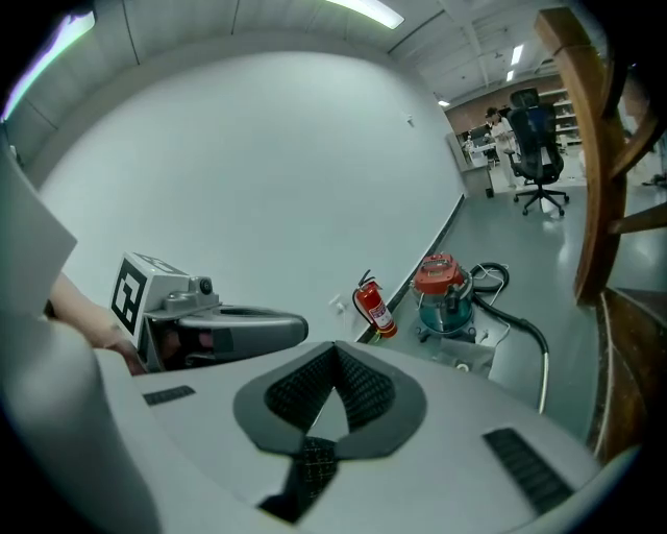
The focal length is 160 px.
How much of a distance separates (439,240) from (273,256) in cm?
164.1

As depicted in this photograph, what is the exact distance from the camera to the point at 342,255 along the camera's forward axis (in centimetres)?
91.2

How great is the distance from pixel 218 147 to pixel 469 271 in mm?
1808

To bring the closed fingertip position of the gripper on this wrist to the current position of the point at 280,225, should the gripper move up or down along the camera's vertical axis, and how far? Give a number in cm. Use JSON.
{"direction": "up", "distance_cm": 24.5}

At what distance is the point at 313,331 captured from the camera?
0.850 m

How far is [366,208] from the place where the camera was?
3.220 ft

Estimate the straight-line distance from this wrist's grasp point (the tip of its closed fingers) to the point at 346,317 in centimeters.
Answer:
89.6

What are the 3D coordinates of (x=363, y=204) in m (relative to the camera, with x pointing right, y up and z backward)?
(0.194, 0.389, -0.970)

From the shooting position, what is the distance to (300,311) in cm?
80.9

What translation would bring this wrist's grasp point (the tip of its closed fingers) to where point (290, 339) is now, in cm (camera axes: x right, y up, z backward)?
(-2.7, -0.5, -0.6)

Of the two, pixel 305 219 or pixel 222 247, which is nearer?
pixel 222 247

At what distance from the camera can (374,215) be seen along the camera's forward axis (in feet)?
3.344

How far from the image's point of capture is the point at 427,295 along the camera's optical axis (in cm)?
65.0

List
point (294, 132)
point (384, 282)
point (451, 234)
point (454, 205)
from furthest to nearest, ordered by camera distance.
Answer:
point (454, 205) → point (451, 234) → point (384, 282) → point (294, 132)

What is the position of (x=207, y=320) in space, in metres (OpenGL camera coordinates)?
(-0.093, -0.042, -0.094)

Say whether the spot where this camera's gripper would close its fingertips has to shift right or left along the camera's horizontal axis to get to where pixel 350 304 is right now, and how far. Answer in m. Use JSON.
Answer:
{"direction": "right", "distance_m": 0.116}

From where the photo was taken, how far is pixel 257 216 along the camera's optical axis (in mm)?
680

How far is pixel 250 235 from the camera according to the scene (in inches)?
26.41

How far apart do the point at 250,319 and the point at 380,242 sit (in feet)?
3.435

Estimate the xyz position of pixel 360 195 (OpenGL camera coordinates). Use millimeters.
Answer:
(173, 448, -954)

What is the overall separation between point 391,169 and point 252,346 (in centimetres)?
139.2

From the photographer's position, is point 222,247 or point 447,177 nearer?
point 222,247

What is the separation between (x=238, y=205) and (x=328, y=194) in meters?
0.485

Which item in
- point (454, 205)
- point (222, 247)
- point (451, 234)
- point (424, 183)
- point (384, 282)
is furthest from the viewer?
point (454, 205)

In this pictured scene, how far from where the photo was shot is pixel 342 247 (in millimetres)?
909

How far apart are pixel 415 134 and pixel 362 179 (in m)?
1.159
